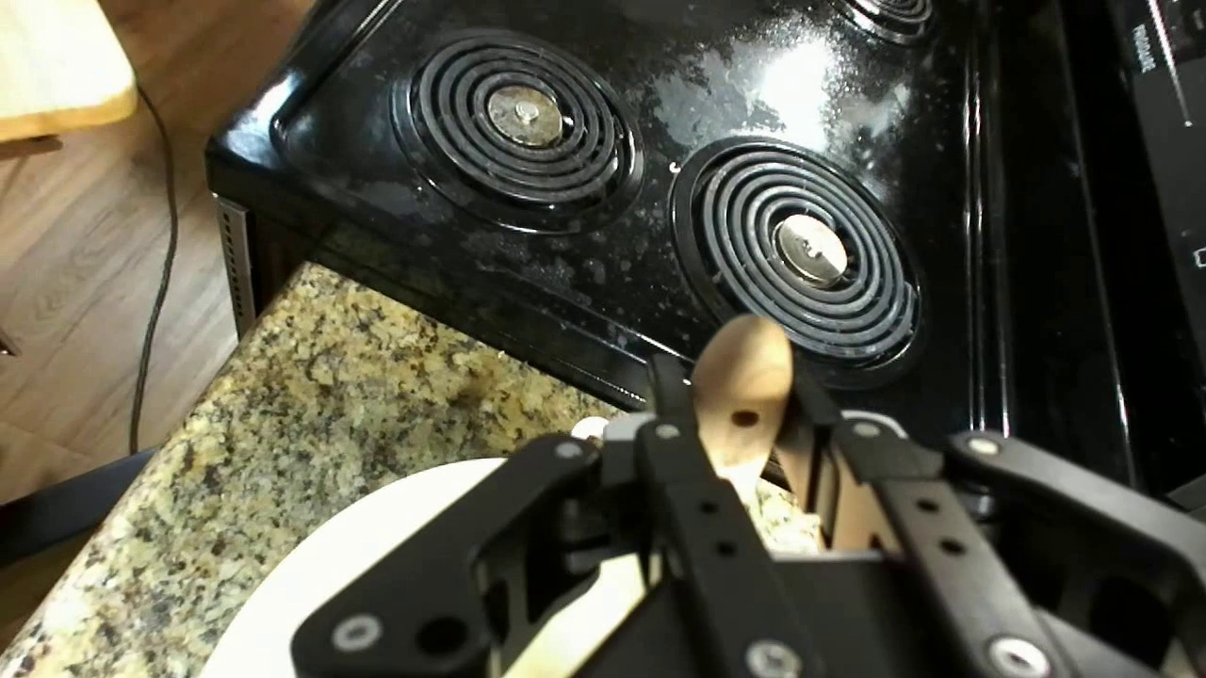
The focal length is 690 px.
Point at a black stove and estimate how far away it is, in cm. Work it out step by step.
Location: (605, 172)
Endpoints: (238, 114), (1096, 244)
Span in the image = sqrt((1096 - 238)^2 + (244 - 114)^2) = 868 px
Physical span ≈ 60.6 cm
Depth = focal length * physical span / span in the image = 690 * 60.6 / 868 = 48.2 cm
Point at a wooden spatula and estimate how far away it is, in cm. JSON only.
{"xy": [742, 368], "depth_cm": 15.4}
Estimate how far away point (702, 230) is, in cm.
50.2
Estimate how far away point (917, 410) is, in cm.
50.5
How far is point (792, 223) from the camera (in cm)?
53.6
